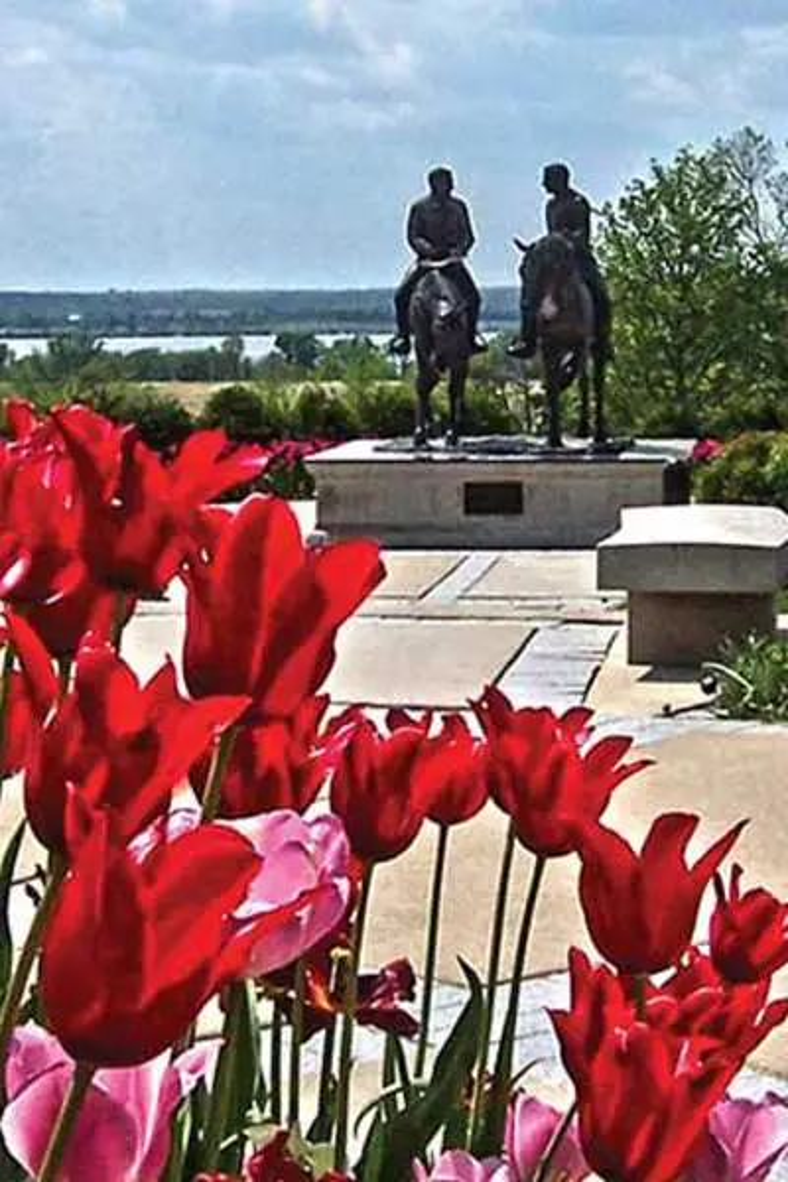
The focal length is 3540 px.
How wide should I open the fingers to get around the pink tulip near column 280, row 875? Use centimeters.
approx. 6.4 cm
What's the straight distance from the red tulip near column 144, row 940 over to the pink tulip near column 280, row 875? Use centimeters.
approx. 7.4 cm
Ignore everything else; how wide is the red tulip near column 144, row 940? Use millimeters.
approx. 66 mm
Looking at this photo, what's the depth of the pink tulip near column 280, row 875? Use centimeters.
approx. 130.1 cm
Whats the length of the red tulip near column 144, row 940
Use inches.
approx. 3.8 in
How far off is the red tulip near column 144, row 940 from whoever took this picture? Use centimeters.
approx. 124.7 cm
